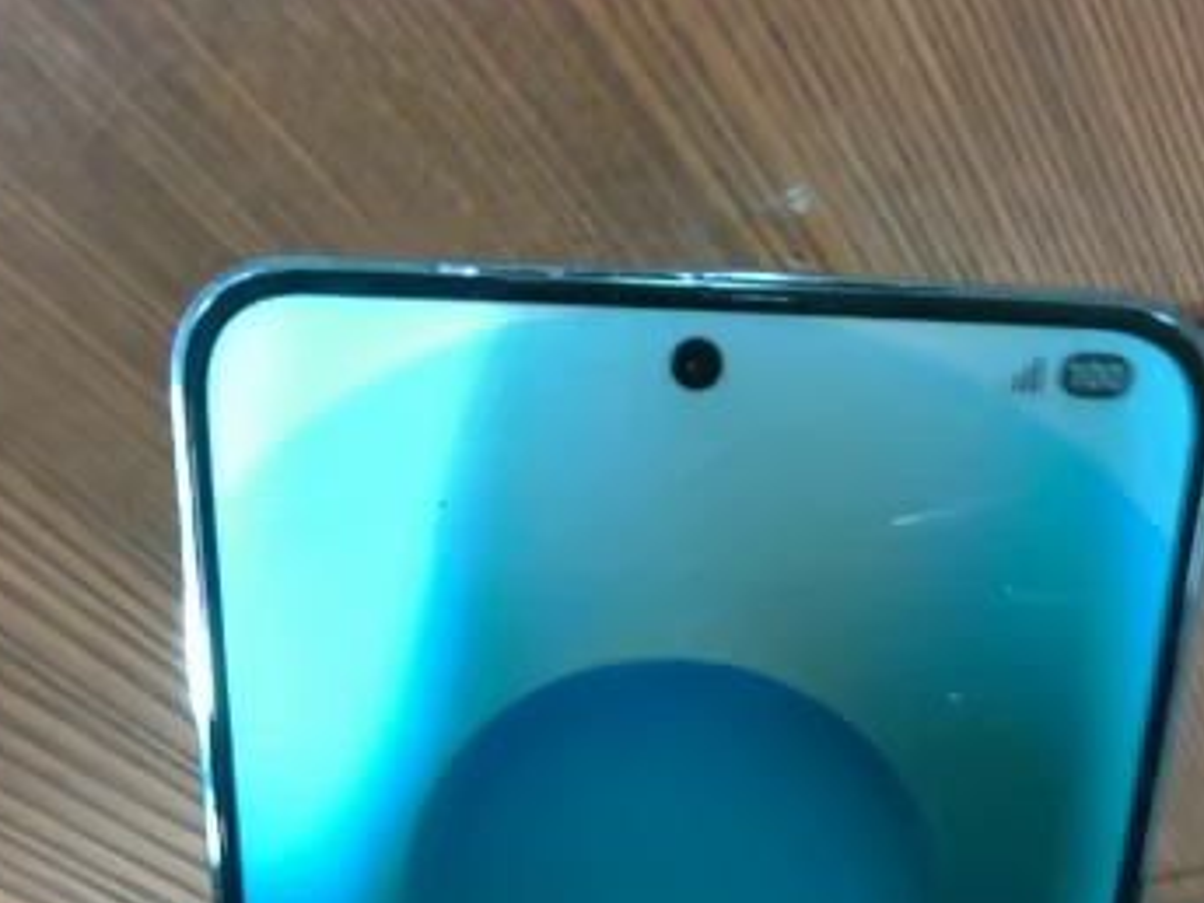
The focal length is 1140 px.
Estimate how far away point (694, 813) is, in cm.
7.8
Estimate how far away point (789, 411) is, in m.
0.07
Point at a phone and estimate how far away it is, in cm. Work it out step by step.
Position in the image: (694, 558)
Edges: (204, 756), (1160, 756)
Apparent size = 1160 - 204 = 956 px
Actual size: about 6.5 cm
Distance = focal length * actual size / apparent size = 1140 * 6.5 / 956 = 7.8 cm
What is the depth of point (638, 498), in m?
0.07
